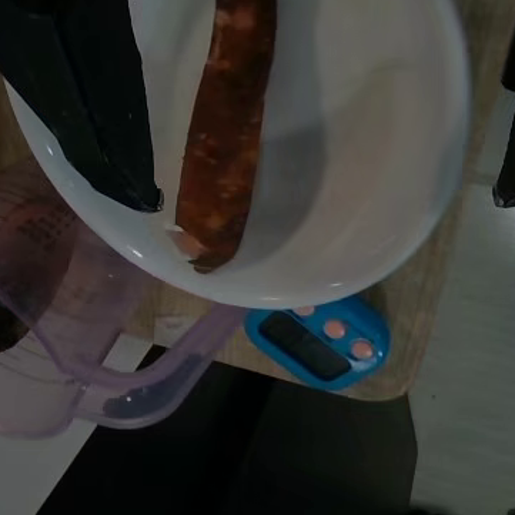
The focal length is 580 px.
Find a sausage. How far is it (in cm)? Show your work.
Pixel: (224, 136)
Edges: (199, 88), (264, 98)
Apparent size = √((264 - 199)² + (98 - 88)²) = 66 px
True size ≈ 2.3 cm
Distance = focal length · true size / apparent size = 580 · 2.3 / 66 = 20.2 cm
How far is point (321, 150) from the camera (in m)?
0.242
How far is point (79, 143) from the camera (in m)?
0.082
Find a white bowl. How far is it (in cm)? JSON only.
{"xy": [367, 119], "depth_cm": 22.3}
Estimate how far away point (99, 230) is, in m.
0.248
